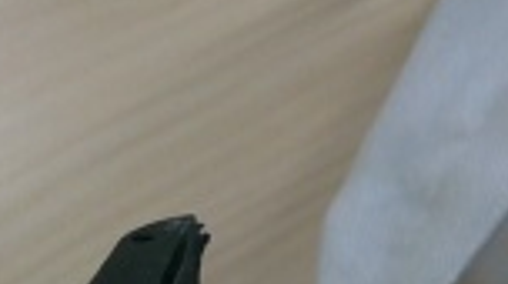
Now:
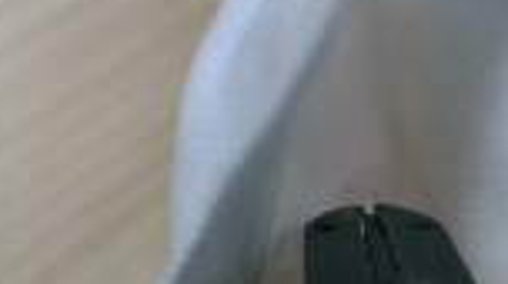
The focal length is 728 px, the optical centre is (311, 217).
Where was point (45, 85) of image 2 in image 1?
[168, 150]
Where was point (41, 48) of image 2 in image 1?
[166, 122]
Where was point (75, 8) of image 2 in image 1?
[193, 94]
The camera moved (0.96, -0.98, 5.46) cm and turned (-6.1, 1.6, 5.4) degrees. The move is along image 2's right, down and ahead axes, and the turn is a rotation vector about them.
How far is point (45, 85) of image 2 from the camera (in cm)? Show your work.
Same point in image 1: (168, 150)
Lens distortion: small
Without the rotation = (168, 150) rotated by (6.1, -1.6, -5.4) degrees = (135, 85)
Parallax in x = 135 - 45 = 90 px
Pixels from centre = 135 - 311 = -176 px
Depth = (focal length * move right - pixels from centre * move ahead) / parallax = (728 * 0.96 - (-176) * 5.46) / 90 = (698.88 - (-960.96)) / 90 = 1659.84 / 90 = 18.4 cm
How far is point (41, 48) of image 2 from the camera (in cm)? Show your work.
Same point in image 1: (166, 122)
Lens distortion: small
Without the rotation = (166, 122) rotated by (6.1, -1.6, -5.4) degrees = (130, 57)
Parallax in x = 130 - 41 = 89 px
Pixels from centre = 130 - 311 = -181 px
Depth = (focal length * move right - pixels from centre * move ahead) / parallax = (728 * 0.96 - (-181) * 5.46) / 89 = (698.88 - (-988.26)) / 89 = 1687.14 / 89 = 19.0 cm
